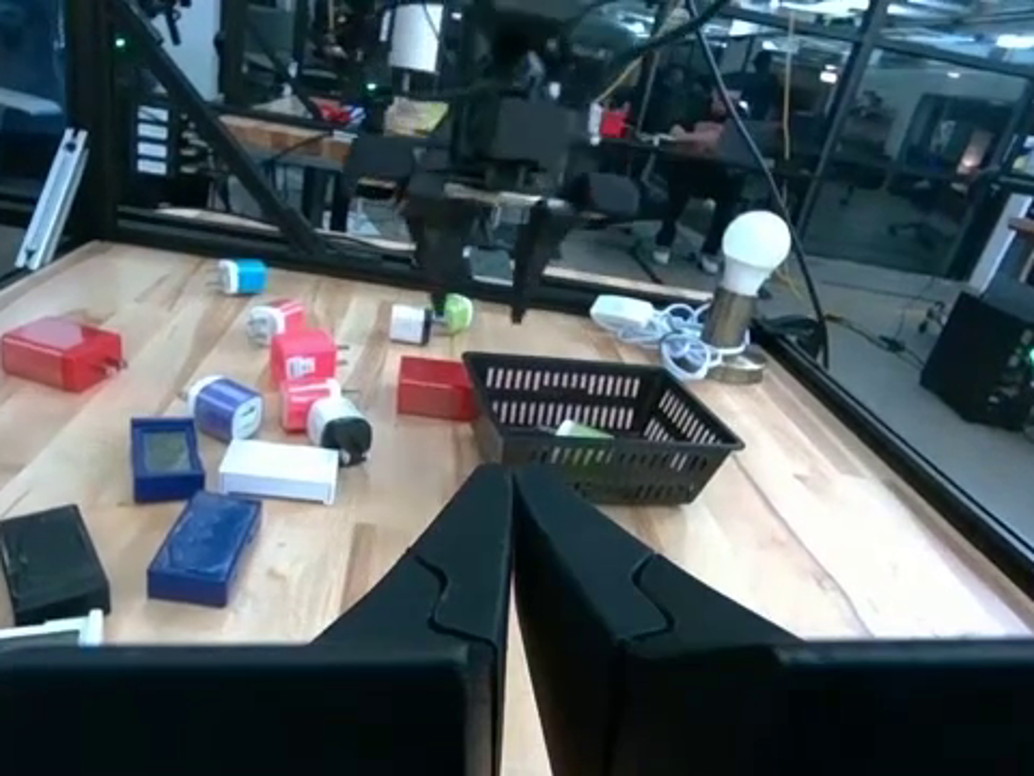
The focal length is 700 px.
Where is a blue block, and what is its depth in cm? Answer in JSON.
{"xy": [190, 574], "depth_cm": 29.9}
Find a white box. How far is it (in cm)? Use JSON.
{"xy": [272, 470], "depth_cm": 38.0}
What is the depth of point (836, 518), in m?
0.469
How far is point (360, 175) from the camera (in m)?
0.411
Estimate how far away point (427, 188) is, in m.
0.417
